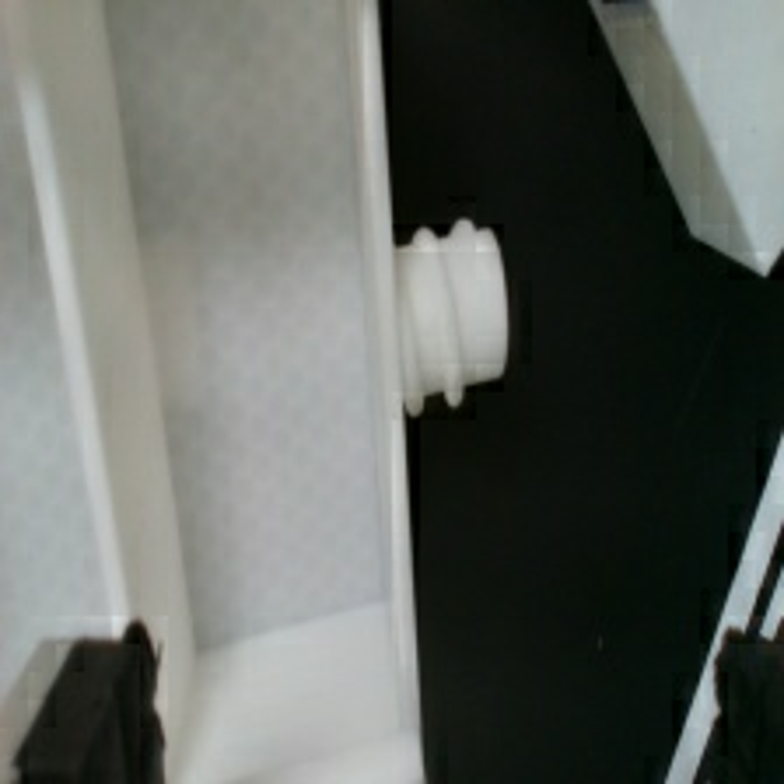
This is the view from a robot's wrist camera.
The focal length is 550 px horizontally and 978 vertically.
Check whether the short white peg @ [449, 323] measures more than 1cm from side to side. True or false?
true
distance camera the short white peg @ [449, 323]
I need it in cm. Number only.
12.3
